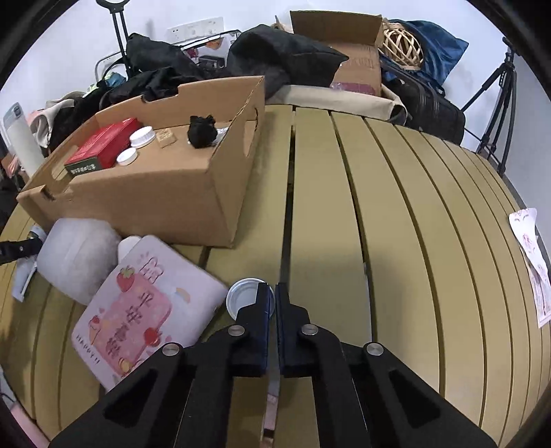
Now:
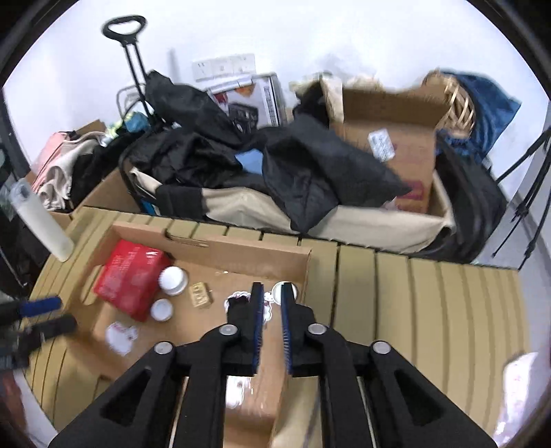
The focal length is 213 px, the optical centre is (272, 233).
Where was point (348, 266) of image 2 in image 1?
[304, 115]
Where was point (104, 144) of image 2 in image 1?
[85, 95]
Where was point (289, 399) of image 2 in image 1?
[252, 198]
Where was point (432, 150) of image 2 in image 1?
[376, 60]
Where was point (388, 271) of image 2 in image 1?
[344, 120]
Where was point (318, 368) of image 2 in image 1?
on the gripper
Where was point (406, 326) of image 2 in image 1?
[373, 150]
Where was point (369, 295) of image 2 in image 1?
[328, 129]
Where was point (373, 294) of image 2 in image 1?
[331, 129]
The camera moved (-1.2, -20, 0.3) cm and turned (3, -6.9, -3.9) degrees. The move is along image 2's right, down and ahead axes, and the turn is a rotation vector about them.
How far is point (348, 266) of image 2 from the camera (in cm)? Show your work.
In image 1: (304, 115)
Lens distortion: too large to triangulate
Depth by eye ≈ 27.6 cm
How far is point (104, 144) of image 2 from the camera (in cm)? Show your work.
In image 1: (85, 95)
Lens distortion: too large to triangulate
Depth by eye ≈ 47.7 cm
